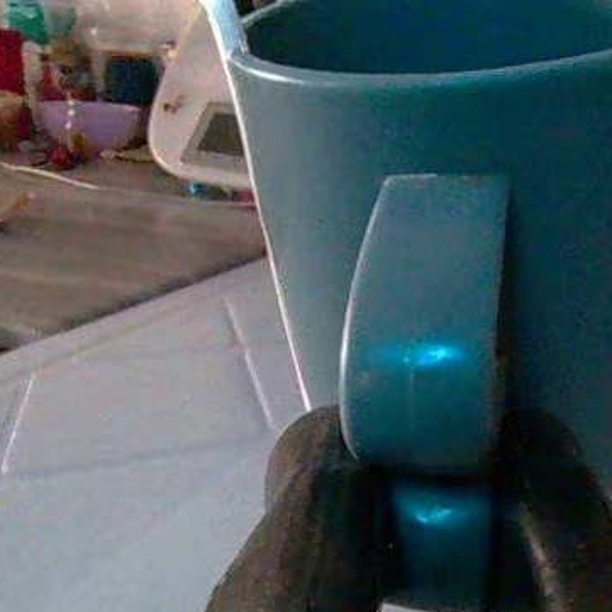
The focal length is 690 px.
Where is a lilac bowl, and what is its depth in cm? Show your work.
Location: (107, 126)
Opposite edges: (42, 125), (139, 128)
Apparent span = sqrt((139 - 42)**2 + (128 - 125)**2) = 97 px
Physical span ~ 13.3 cm
Depth = focal length * physical span / apparent span = 690 * 13.3 / 97 = 94.6 cm
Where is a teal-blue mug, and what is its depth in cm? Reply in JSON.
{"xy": [492, 177], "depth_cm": 8.7}
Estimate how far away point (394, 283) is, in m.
0.08
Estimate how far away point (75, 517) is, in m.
0.25
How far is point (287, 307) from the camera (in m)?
0.12
